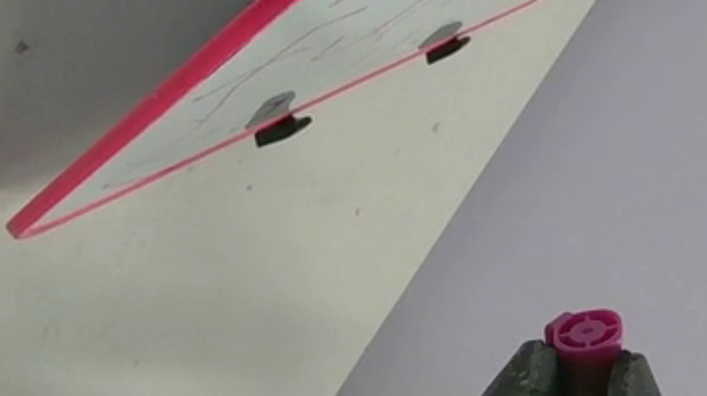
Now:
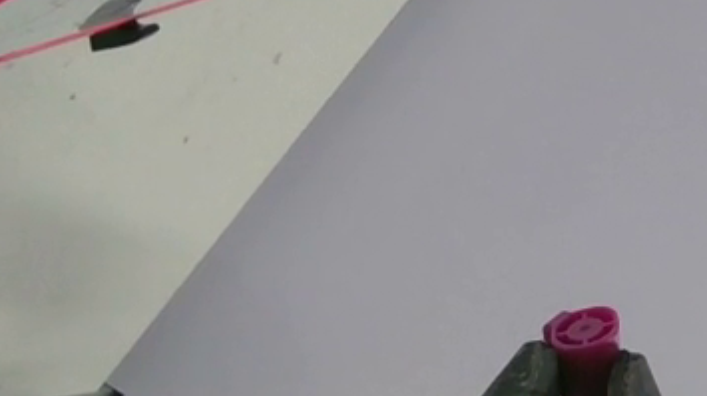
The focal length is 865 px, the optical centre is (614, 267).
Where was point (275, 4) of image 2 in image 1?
[426, 79]
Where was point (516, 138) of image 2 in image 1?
[674, 177]
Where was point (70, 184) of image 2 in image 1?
[256, 264]
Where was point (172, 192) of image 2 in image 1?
[350, 260]
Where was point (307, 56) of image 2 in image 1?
[465, 121]
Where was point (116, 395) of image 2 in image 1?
out of view
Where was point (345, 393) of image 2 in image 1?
out of view
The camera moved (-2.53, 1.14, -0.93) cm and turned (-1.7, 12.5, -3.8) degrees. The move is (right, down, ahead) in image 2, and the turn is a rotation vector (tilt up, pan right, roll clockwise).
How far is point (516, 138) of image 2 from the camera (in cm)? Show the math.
Same point in image 1: (674, 177)
Lens distortion: small
With the camera's turn undone = (674, 177) rotated by (1.7, -12.5, 3.8) degrees = (491, 148)
Disparity in x = 491 − 516 = -25 px
Pixels from centre = 491 − 614 = -123 px
Depth = (focal length × move right − pixels from centre × move ahead) / disparity = (865 × (-2.53) − (-123) × (-0.93)) / (-25) = (-2188.45 − 114.39) / (-25) = -2302.84 / (-25) = 92.1 cm
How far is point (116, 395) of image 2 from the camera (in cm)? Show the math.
Same point in image 1: out of view, so can't triangulate
Estimated depth ≈ 81.9 cm
